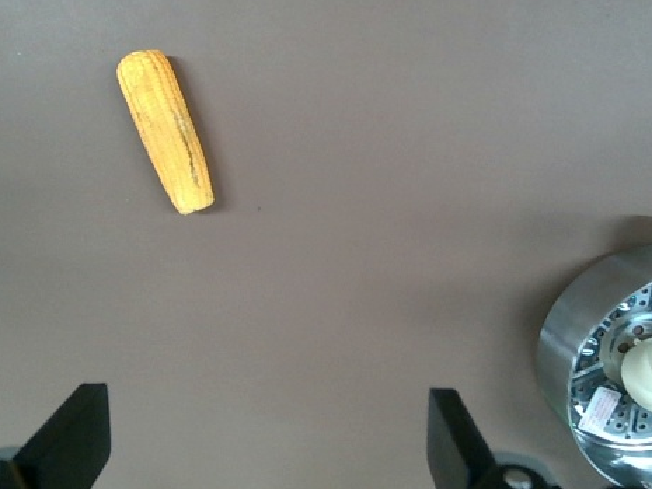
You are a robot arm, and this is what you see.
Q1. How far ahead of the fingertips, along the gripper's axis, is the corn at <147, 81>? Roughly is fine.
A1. 33 cm along the approach axis.

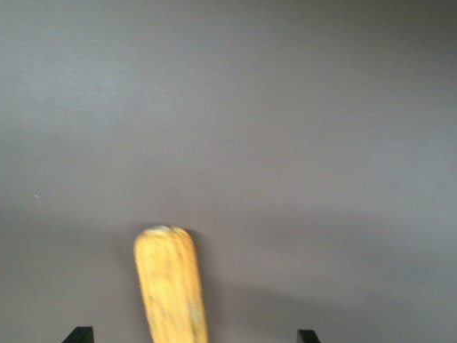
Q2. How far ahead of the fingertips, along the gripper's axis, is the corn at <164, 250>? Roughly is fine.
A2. 12 cm along the approach axis.

